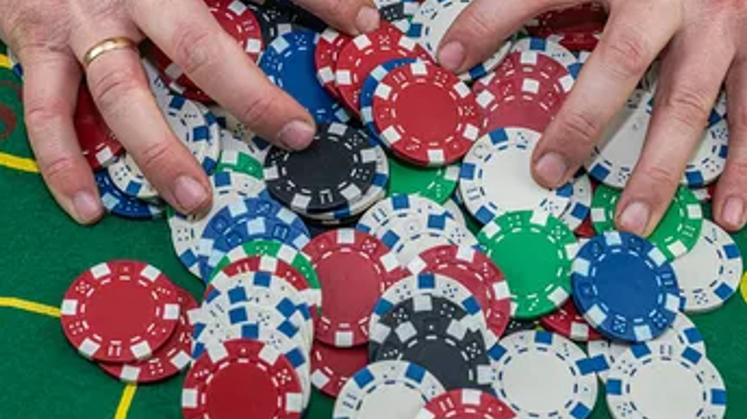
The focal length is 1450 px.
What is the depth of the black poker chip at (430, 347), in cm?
48.1
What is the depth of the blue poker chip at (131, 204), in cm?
52.6
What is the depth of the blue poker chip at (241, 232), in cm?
51.5
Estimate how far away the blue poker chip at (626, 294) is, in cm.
49.9
